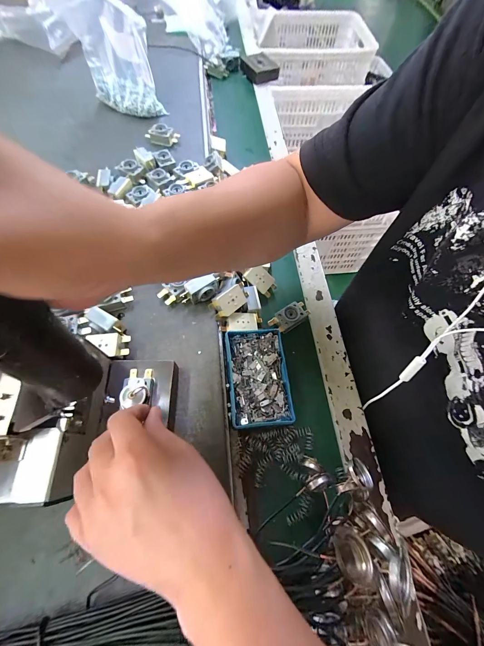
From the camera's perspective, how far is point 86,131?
48.6cm

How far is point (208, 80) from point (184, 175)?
0.396 metres

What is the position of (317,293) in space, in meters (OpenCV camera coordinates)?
(0.110, -0.043, 0.398)

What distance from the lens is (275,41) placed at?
47.97 inches

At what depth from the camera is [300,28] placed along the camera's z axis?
1208 millimetres

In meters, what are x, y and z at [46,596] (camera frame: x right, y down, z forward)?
(-0.163, 0.229, 0.227)

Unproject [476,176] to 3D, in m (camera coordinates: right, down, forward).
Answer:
(0.158, -0.099, 0.183)

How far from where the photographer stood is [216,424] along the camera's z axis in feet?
0.953

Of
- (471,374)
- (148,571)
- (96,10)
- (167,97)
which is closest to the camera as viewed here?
(148,571)

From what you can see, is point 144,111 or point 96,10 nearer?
point 96,10

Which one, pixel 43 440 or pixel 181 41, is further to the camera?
pixel 181 41

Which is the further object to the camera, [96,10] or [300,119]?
[300,119]

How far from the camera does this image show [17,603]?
0.226 m

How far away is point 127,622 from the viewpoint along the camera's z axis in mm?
208

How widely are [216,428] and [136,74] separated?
58.8 centimetres

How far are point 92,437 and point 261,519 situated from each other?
0.621ft

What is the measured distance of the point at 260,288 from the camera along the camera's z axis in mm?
382

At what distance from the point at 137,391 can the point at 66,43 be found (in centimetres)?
74.3

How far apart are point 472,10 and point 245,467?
0.386m

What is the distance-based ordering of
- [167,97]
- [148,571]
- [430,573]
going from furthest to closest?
[167,97], [430,573], [148,571]

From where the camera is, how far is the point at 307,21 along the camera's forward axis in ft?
3.909

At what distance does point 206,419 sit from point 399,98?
0.320m

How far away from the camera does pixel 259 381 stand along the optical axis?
33.4cm
